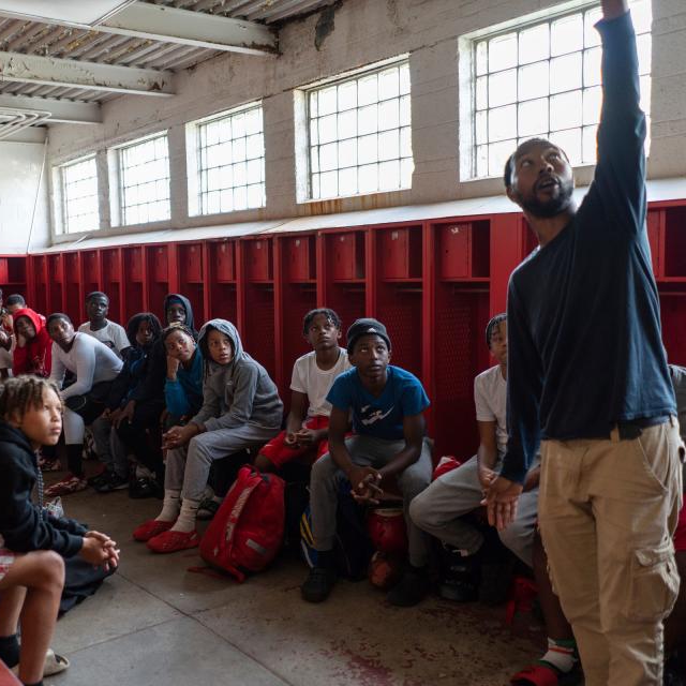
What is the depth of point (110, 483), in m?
6.043
